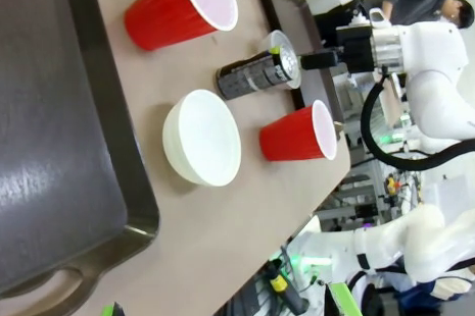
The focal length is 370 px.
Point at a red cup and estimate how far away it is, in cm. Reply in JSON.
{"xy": [191, 3], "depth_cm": 34.4}
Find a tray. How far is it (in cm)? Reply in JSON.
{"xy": [16, 178], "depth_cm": 28.5}
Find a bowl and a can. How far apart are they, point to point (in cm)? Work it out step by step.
Bowl: pixel (202, 146), depth: about 43.2 cm
Can: pixel (270, 67), depth: about 46.7 cm
Gap across the image: about 13.7 cm
Depth gap = 46.7 - 43.2 = 3.5 cm
Straight-line distance = sqrt(gap across the image^2 + depth gap^2) = sqrt(13.7^2 + 3.5^2) = 14.1 cm
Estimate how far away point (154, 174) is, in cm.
41.4
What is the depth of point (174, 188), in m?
0.435
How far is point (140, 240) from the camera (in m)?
0.360
